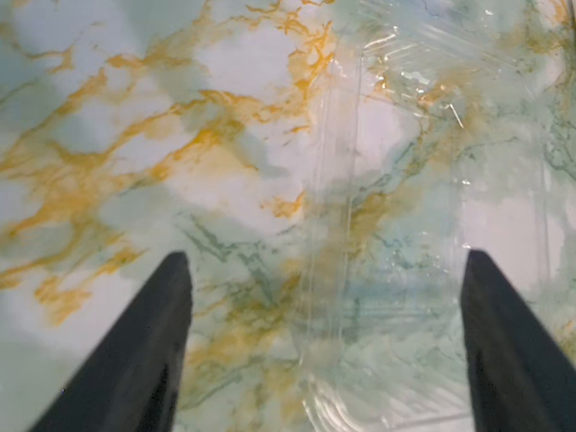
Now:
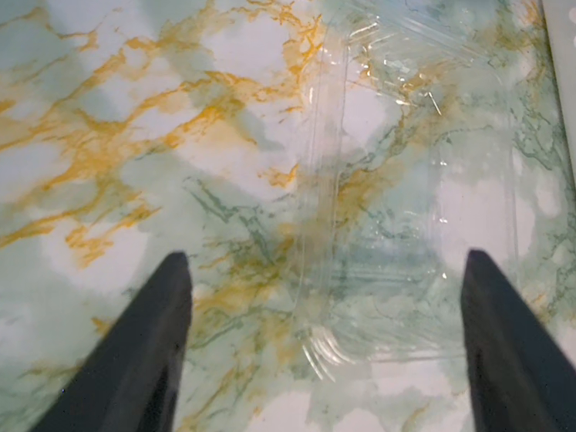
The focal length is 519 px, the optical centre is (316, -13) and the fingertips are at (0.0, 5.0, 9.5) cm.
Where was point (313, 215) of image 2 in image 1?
[321, 248]
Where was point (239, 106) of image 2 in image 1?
[238, 129]
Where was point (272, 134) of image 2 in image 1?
[276, 158]
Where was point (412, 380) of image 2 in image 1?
[432, 428]
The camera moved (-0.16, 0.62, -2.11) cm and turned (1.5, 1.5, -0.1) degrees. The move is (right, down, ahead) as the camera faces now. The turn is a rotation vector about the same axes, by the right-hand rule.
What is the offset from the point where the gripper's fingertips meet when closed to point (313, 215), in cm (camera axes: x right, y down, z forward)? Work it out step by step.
In image 1: (321, 248)
Lens distortion: small
Without the rotation = (321, 248) rotated by (-1.5, -1.5, 0.1) degrees = (307, 265)
Parallax in y = 265 − 215 = 50 px
Pixels from centre = 265 − (-13) = 278 px
Depth = (focal length × move down − pixels from centre × move ahead) / parallax = (519 × 0.62 − 278 × (-2.11)) / 50 = (321.78 − (-586.58)) / 50 = 908.36 / 50 = 18.2 cm
Right of the camera ≈ -0.1 cm
Down from the camera ≈ 7.5 cm
From the fingertips = (right, down, depth) − fingertips = (-0.1, 7.5, 18.2) − (0.0, 5.0, 9.5) = (-0.1, 2.5, 8.7) cm
If I closed now, would that point be between the fingertips? no
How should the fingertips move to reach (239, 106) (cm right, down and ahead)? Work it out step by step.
In image 1: (238, 129)
Lens distortion: small
Without the rotation = (238, 129) rotated by (-1.5, -1.5, 0.1) degrees = (223, 144)
Parallax in y = 144 − 106 = 38 px
Pixels from centre = 144 − (-13) = 157 px
Depth = (focal length × move down − pixels from centre × move ahead) / parallax = (519 × 0.62 − 157 × (-2.11)) / 38 = (321.78 − (-331.27)) / 38 = 653.05 / 38 = 17.2 cm
Right of the camera ≈ -2.5 cm
Down from the camera ≈ 3.7 cm
From the fingertips = (right, down, depth) − fingertips = (-2.5, 3.7, 17.2) − (0.0, 5.0, 9.5) = (-2.5, -1.3, 7.7) cm
If I closed now, would that point be between the fingertips? no
